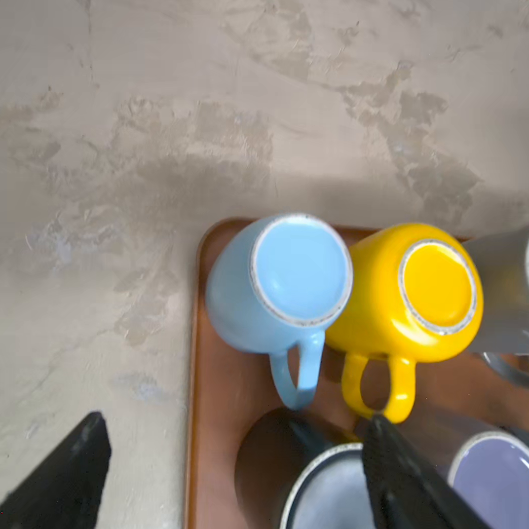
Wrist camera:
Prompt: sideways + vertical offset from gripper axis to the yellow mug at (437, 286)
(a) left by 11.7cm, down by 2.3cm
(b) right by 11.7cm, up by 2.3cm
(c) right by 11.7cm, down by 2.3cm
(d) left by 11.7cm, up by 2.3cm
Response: c

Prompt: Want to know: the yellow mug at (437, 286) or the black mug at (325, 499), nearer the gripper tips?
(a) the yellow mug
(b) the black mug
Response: b

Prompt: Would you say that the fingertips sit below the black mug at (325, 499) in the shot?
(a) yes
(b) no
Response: b

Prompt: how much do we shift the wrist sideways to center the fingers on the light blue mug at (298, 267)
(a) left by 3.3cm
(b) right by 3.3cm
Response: b

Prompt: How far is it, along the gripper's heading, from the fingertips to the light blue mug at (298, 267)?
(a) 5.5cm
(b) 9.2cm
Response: b

